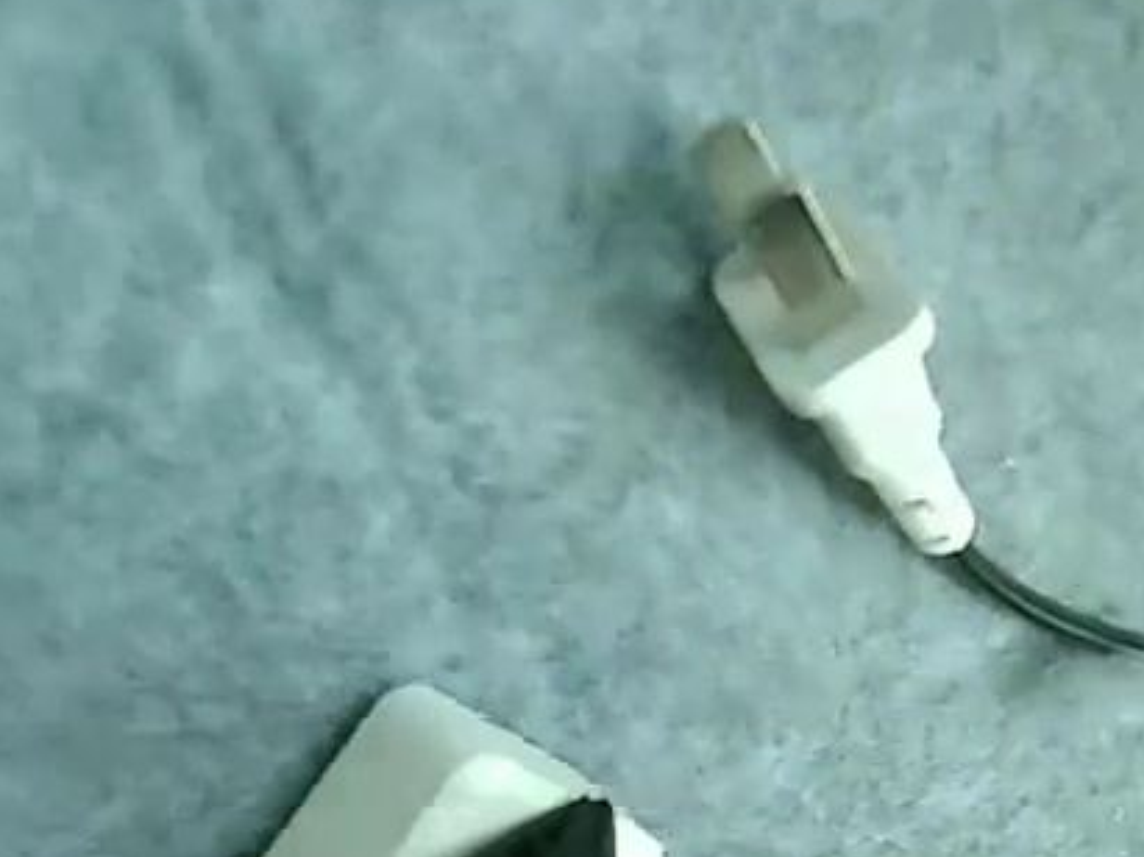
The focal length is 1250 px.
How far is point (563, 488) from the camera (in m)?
0.117
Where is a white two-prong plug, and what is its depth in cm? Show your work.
Location: (833, 326)
Opposite edges: (776, 394), (901, 279)
Size in pixels = √((901 − 776)² + (394 − 279)²) = 170 px
Actual size ≈ 1.4 cm
Depth = focal length × actual size ÷ size in pixels = 1250 × 1.4 ÷ 170 = 10.3 cm
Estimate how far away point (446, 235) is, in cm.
10.3
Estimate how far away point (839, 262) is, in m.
0.106
